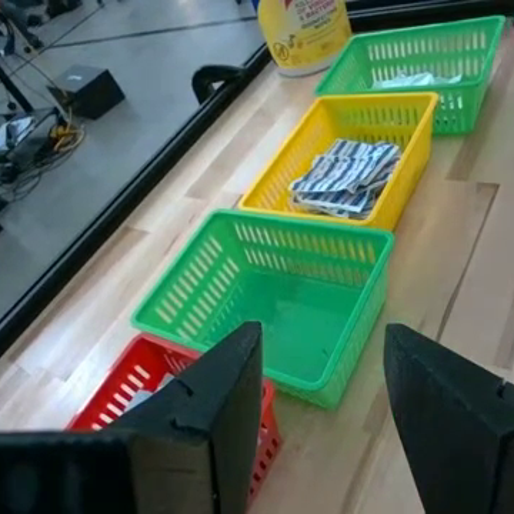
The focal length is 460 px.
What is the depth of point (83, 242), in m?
0.48
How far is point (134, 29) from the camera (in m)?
4.30
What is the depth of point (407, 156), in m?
0.33
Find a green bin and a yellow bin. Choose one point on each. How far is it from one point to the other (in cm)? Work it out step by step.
Green bin: pixel (444, 49), depth ≈ 45.0 cm
Yellow bin: pixel (369, 119), depth ≈ 41.3 cm
Offset in the image plane ≈ 11.5 cm
Depth offset = 45.0 - 41.3 = 3.7 cm
Straight-line distance = √(offset in the image plane² + depth offset²) = √(11.5² + 3.7²) = 12.1 cm
